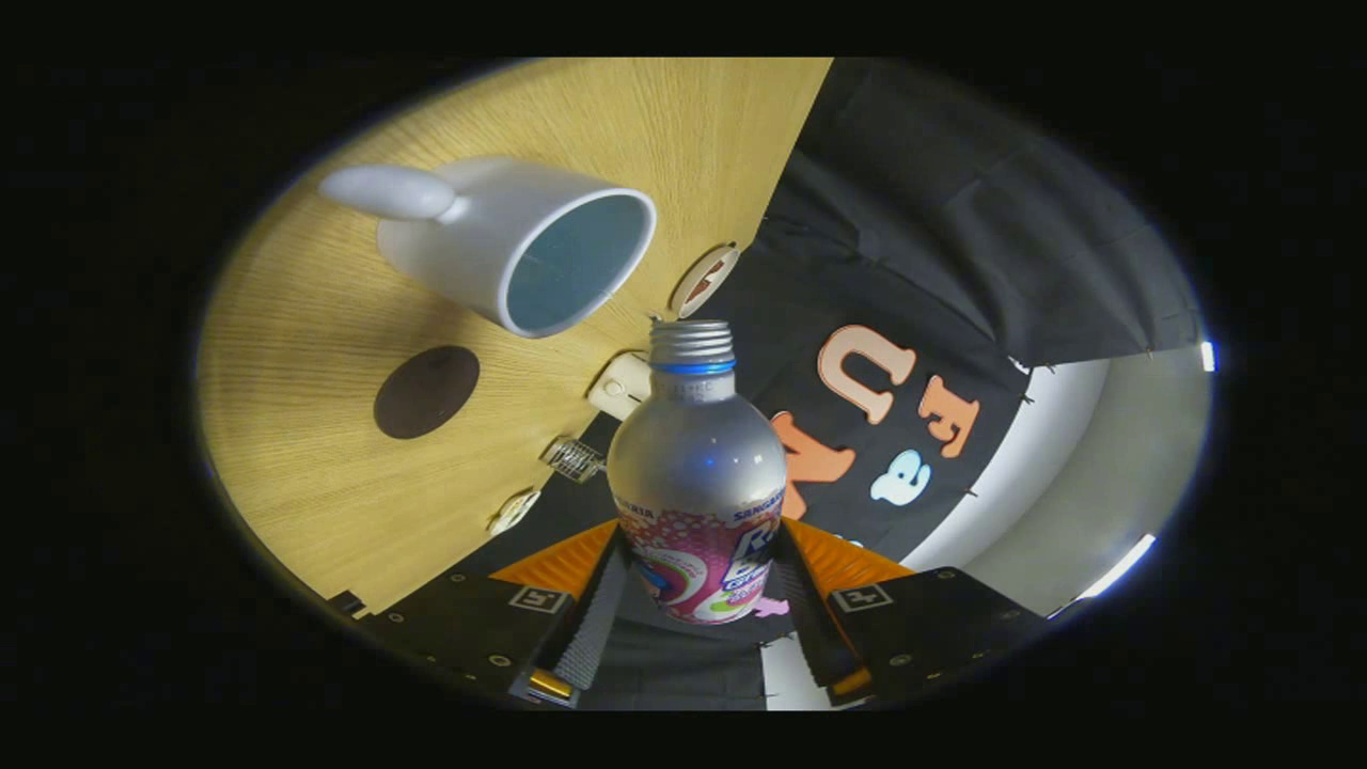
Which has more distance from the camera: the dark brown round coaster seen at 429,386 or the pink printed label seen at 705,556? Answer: the dark brown round coaster
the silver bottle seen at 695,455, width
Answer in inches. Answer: 2.4 inches
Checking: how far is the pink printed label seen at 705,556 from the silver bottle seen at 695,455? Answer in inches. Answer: 1.9 inches
